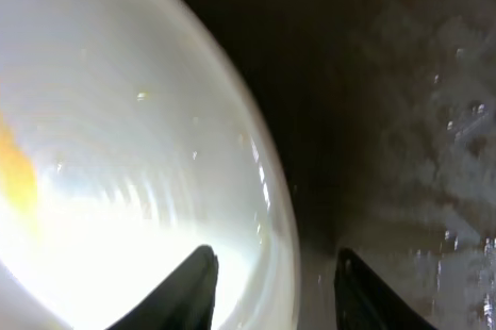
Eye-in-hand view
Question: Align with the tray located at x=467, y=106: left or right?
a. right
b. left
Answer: a

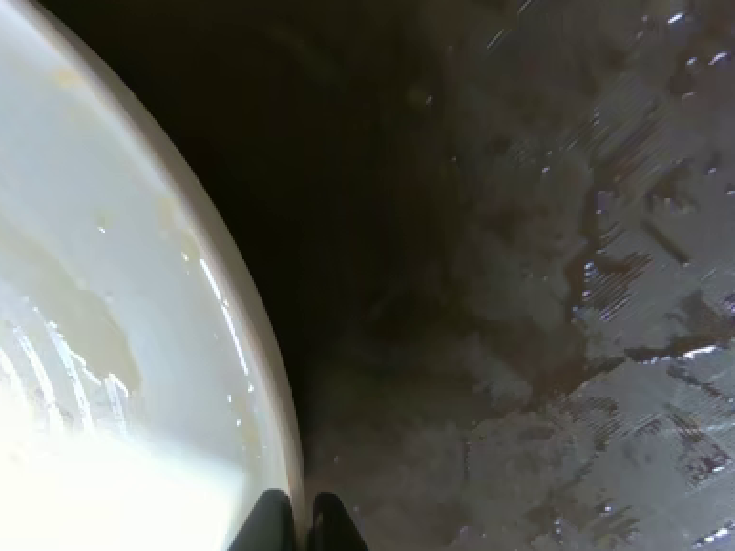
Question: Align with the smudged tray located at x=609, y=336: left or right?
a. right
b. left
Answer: a

